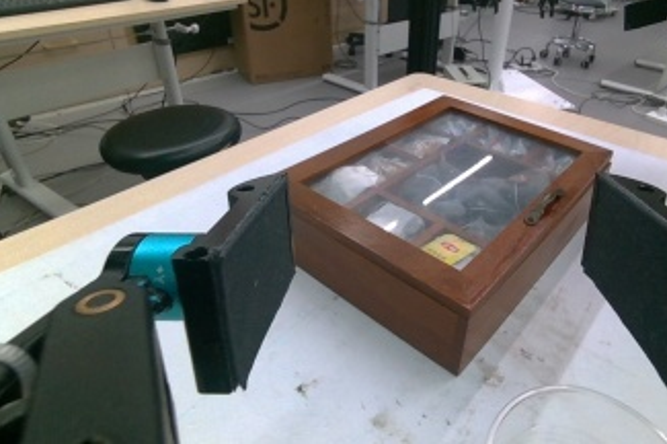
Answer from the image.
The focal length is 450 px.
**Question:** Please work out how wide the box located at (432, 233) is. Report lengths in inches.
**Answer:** Close to 7.9in.

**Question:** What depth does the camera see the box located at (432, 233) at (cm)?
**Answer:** Close to 31.6cm.

